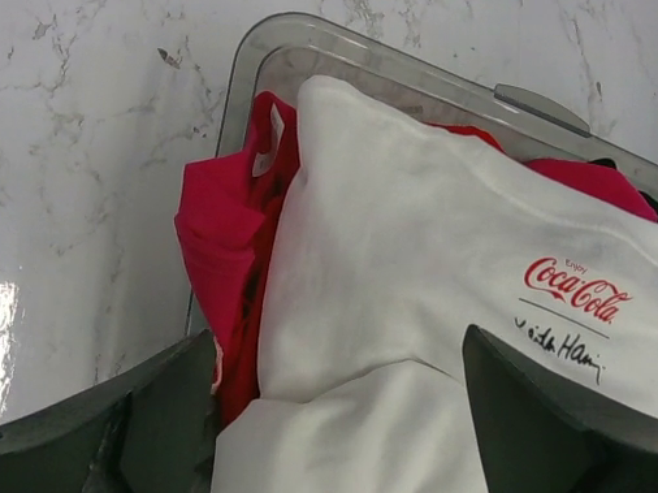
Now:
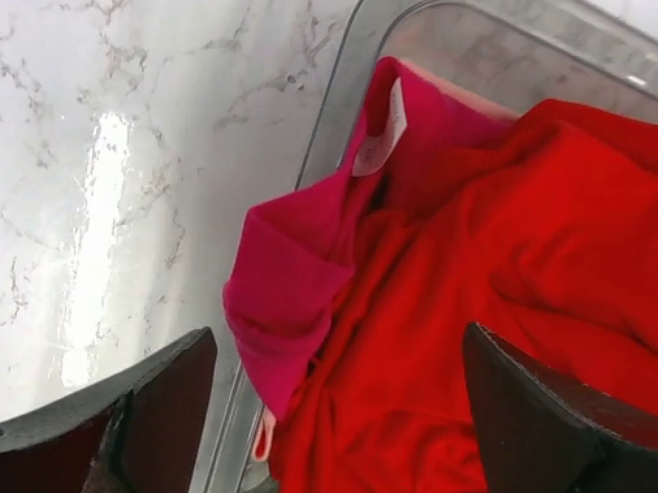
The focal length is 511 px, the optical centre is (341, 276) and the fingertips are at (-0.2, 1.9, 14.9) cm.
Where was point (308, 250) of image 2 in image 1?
[232, 197]
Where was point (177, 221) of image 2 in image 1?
[117, 243]
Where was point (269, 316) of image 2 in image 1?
[211, 232]
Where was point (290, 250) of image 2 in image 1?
[219, 193]
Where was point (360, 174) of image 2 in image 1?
[258, 175]
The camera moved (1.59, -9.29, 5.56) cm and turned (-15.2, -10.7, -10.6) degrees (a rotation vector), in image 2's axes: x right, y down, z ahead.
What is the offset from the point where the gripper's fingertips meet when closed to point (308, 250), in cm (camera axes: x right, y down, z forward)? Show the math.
Match in image 1: (232, 197)
Lens distortion: small
Without the rotation = (232, 197) rotated by (15.2, 10.7, 10.6) degrees = (355, 41)
Shift in y = 41 - 250 = -209 px
Pixels from centre = 41 - 276 = -235 px
Depth = (focal length * move down - pixels from centre * move ahead) / shift = (511 * (-9.29) - (-235) * 5.56) / (-209) = (-4747.19 - (-1306.6)) / (-209) = -3440.59 / (-209) = 16.5 cm
Right of the camera = (x - centre x) * depth / focal length = (308 - 341) * 16.5 / 511 = -1.1 cm
Down from the camera = (y - centre y) * depth / focal length = (250 - 276) * 16.5 / 511 = -0.8 cm
From the fingertips = (right, down, depth) - fingertips = (-1.1, -0.8, 16.5) - (-0.2, 1.9, 14.9) = (-0.9, -2.7, 1.6) cm
If I closed now, would that point be between the fingertips? no
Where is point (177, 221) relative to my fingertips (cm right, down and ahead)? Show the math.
Match in image 1: (117, 243)
Lens distortion: small
Without the rotation = (117, 243) rotated by (15.2, 10.7, 10.6) degrees = (235, 75)
Shift in y = 75 - 221 = -146 px
Pixels from centre = 75 - 276 = -201 px
Depth = (focal length * move down - pixels from centre * move ahead) / shift = (511 * (-9.29) - (-201) * 5.56) / (-146) = (-4747.19 - (-1117.56)) / (-146) = -3629.63 / (-146) = 24.9 cm
Right of the camera = (x - centre x) * depth / focal length = (177 - 341) * 24.9 / 511 = -8.0 cm
Down from the camera = (y - centre y) * depth / focal length = (221 - 276) * 24.9 / 511 = -2.7 cm
From the fingertips = (right, down, depth) - fingertips = (-8.0, -2.7, 24.9) - (-0.2, 1.9, 14.9) = (-7.8, -4.6, 10.0) cm
If I closed now, would that point be between the fingertips? no
